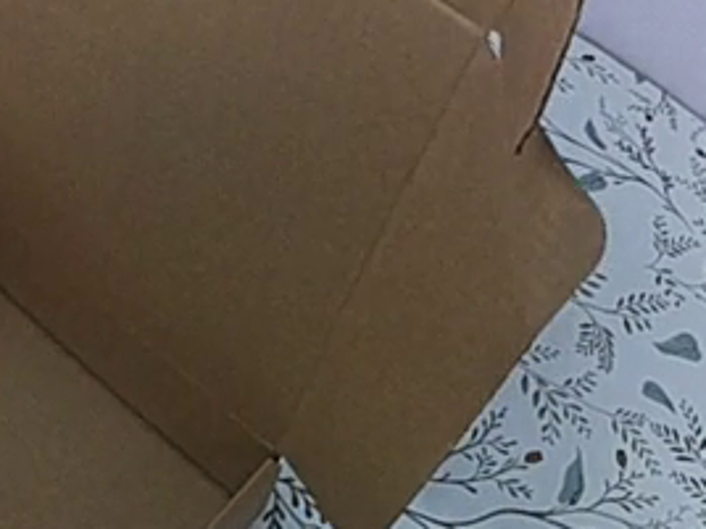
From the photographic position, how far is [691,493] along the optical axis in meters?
0.44

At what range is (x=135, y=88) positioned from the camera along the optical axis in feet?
0.90

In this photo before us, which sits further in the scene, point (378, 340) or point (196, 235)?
point (196, 235)

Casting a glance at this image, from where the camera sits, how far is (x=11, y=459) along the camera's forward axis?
364 mm

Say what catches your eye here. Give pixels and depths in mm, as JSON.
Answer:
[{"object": "box", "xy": [51, 317], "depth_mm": 393}]

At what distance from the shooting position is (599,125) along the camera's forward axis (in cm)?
57.6

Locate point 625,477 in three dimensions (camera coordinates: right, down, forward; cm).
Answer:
(13.9, 10.8, 43.4)

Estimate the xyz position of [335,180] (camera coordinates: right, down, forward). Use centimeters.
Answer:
(-0.5, -2.3, 24.9)

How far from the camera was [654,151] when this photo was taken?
57.6 centimetres

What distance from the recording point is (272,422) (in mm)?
331

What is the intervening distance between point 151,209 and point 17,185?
0.08 meters

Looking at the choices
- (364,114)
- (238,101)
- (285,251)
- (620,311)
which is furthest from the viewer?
(620,311)

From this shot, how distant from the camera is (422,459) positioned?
0.27m

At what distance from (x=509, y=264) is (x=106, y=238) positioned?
0.17m

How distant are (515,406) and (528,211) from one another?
9.90 inches

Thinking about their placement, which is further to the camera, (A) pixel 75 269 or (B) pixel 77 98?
(A) pixel 75 269

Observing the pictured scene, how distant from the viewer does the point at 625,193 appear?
547mm

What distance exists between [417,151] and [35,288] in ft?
0.75
